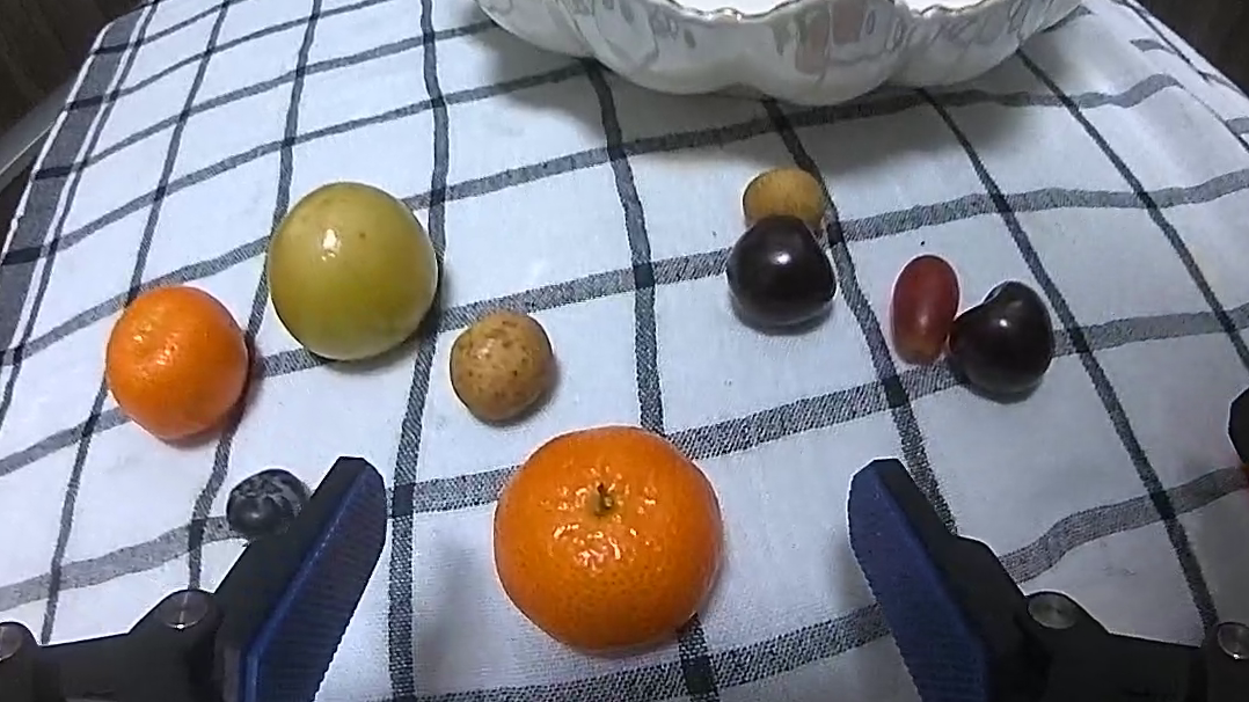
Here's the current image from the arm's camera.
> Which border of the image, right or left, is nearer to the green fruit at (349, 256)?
left
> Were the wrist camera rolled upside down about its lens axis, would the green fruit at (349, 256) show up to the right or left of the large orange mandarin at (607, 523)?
right
